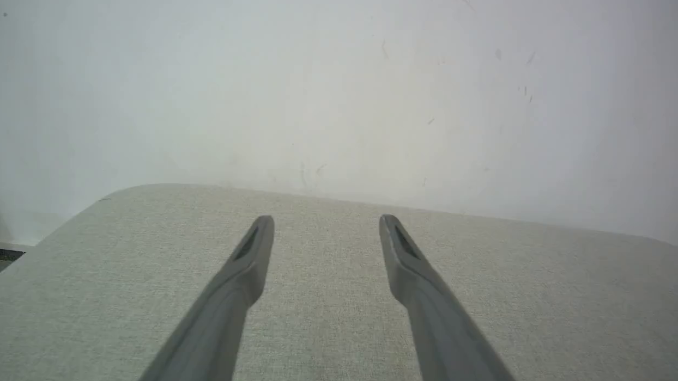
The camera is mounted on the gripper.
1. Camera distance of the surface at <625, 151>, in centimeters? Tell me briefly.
The surface at <625, 151> appears at a camera distance of 57.0 cm.
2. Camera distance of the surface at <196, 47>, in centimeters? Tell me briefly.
The surface at <196, 47> appears at a camera distance of 45.7 cm.
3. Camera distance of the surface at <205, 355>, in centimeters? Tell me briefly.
The surface at <205, 355> appears at a camera distance of 5.6 cm.
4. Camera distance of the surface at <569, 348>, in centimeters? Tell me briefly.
The surface at <569, 348> appears at a camera distance of 23.1 cm.
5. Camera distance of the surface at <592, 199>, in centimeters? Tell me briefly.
The surface at <592, 199> appears at a camera distance of 63.9 cm.
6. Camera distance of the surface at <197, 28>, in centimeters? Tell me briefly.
The surface at <197, 28> appears at a camera distance of 44.1 cm.
